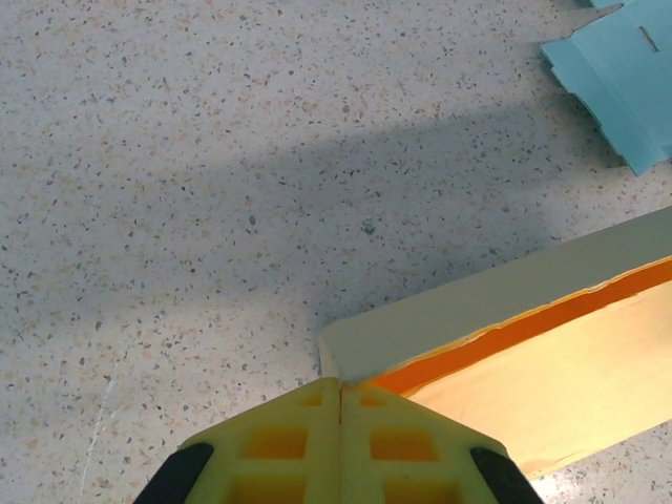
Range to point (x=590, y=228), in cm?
24.0 centimetres
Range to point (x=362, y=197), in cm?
23.1 centimetres
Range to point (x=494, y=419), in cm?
10.9 centimetres
